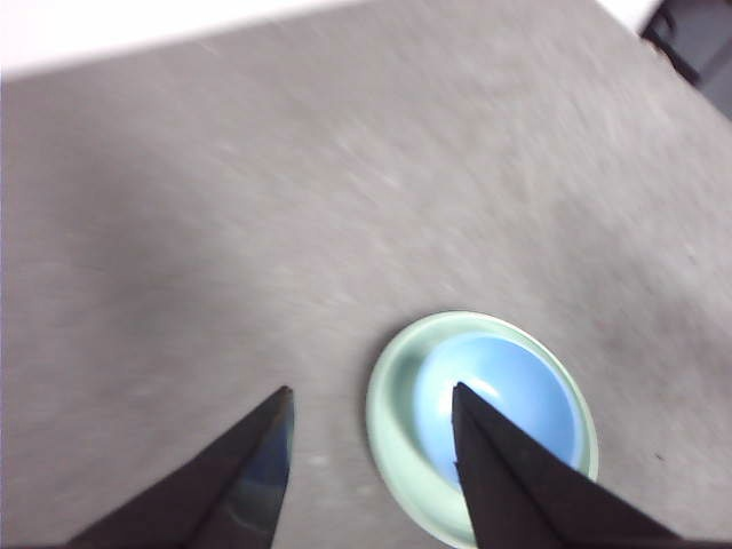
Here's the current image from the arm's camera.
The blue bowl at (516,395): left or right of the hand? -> Right for the blue bowl at (516,395).
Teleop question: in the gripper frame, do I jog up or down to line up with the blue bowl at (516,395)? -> It's down.
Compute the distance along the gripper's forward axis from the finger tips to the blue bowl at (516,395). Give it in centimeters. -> Close to 28.8 centimetres.
